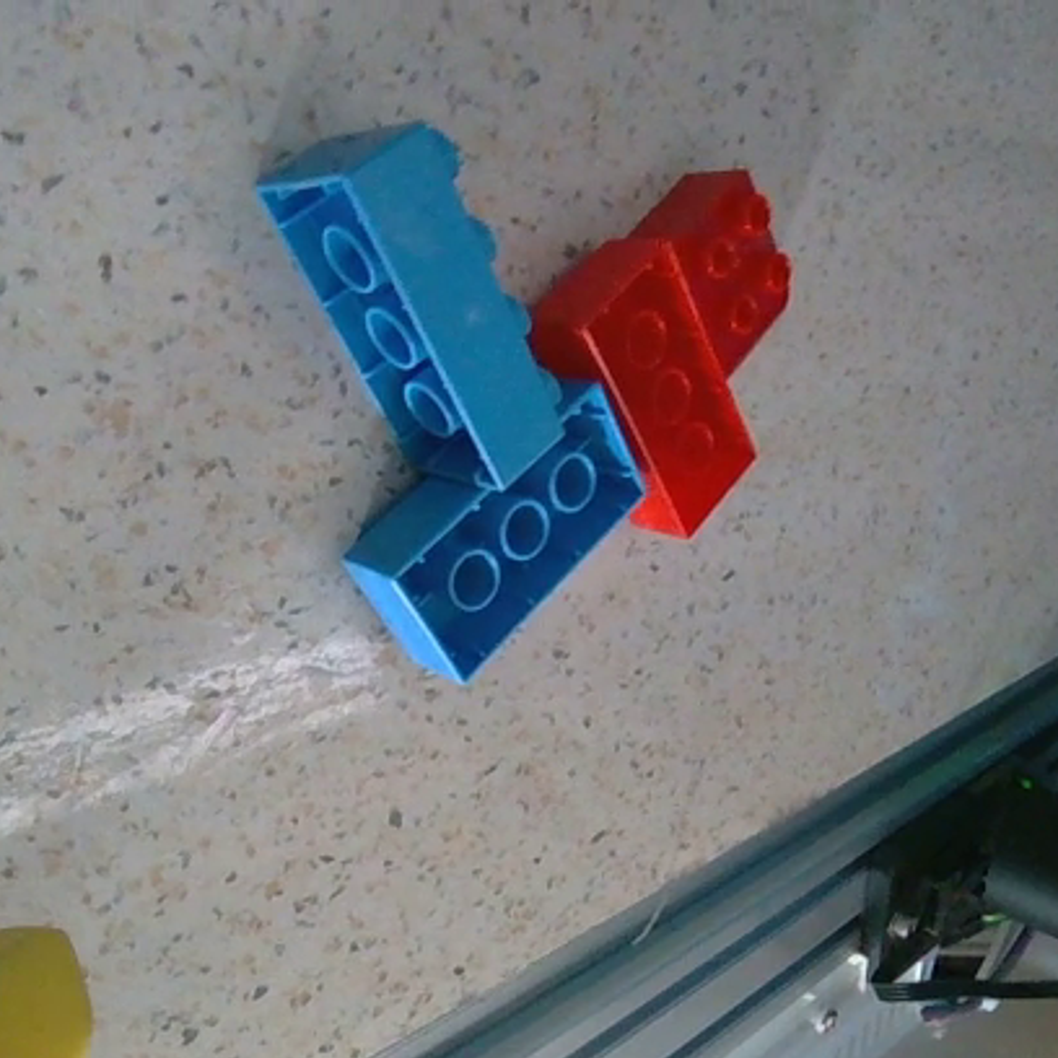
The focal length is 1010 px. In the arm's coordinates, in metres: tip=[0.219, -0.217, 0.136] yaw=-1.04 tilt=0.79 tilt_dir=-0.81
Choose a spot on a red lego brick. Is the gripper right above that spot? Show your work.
Red lego brick: at (615, 322)
Going straight down, the gripper lands at: (90, 656)
Error right in the picture ~ 0.107 m
Error up in the picture ~ 0.056 m
Picture right, in the arm's axes = (cos(yaw), sin(yaw)) = (cos(-1.04), sin(-1.04)) = (0.506, -0.862)
Picture up, in the arm's axes = (-sin(yaw), cos(yaw)) = (0.862, 0.506)
Move = error right * picture right + error up * picture up = 0.107 * (0.506, -0.862) + 0.056 * (0.862, 0.506) = (0.102, -0.064) m
Target = tip + move = (0.219, -0.217) + (0.102, -0.064) = (0.321, -0.281) m
Length of the move = sqrt(0.102**2 + (-0.064)**2) = 0.120 m
Lined up (within 0.02 m)? 0.120 >= 0.02, so no
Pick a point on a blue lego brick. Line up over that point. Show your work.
Blue lego brick: at (369, 213)
Going straight down, the gripper lands at: (90, 656)
Error right in the picture ~ 0.042 m
Error up in the picture ~ 0.074 m
Picture right, in the arm's axes = (cos(yaw), sin(yaw)) = (cos(-1.04), sin(-1.04)) = (0.506, -0.862)
Picture up, in the arm's axes = (-sin(yaw), cos(yaw)) = (0.862, 0.506)
Move = error right * picture right + error up * picture up = 0.042 * (0.506, -0.862) + 0.074 * (0.862, 0.506) = (0.085, 0.001) m
Target = tip + move = (0.219, -0.217) + (0.085, 0.001) = (0.304, -0.216) m
Length of the move = sqrt(0.085**2 + 0.001**2) = 0.085 m
Lined up already (within 0.02 m)? 0.085 >= 0.02, so no
